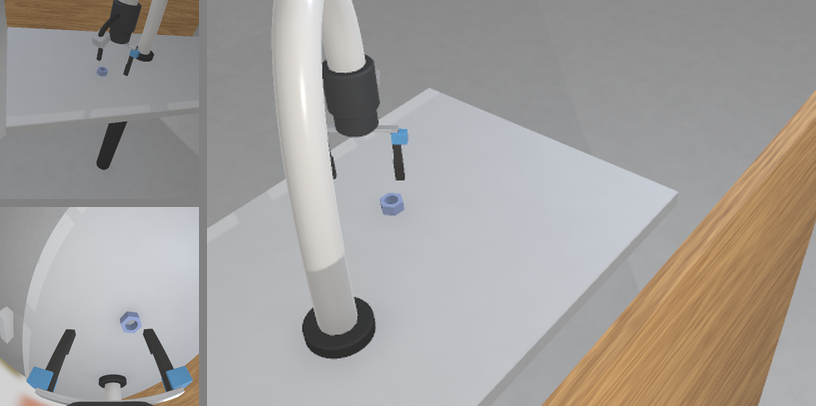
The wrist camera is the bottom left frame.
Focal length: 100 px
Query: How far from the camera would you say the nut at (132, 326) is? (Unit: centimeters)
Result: 17.1 cm
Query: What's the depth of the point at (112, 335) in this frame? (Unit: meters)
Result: 0.192 m
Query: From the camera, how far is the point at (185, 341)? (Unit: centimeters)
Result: 19.0 cm
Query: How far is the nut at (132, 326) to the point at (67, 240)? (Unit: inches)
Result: 7.0 in
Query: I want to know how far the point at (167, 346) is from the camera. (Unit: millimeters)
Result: 198 mm
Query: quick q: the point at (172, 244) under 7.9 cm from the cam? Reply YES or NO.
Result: NO
